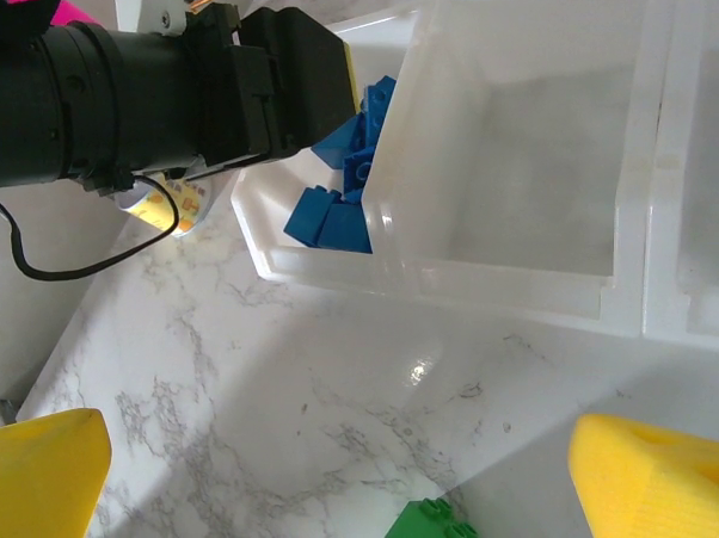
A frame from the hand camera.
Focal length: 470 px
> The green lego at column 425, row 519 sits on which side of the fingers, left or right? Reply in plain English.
In the photo, the green lego at column 425, row 519 is found to the right of the gripper.
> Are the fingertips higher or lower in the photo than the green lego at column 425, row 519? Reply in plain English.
In the photo, the fingertips appear higher than the green lego at column 425, row 519.
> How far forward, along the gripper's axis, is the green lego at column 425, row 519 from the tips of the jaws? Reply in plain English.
In the gripper's forward direction, the gap from the tips to the green lego at column 425, row 519 measures 79 mm.
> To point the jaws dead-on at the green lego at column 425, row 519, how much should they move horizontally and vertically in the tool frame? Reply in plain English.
Aligning the claw with the green lego at column 425, row 519 in the gripper's frame takes 41 mm to the right and 134 mm down.
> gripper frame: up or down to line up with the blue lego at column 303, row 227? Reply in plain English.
To aim directly at the blue lego at column 303, row 227, the end effector must shift, in its own frame, down.
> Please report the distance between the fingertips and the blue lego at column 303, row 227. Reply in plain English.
Right now, the blue lego at column 303, row 227 is 251 mm from the gripper tips.
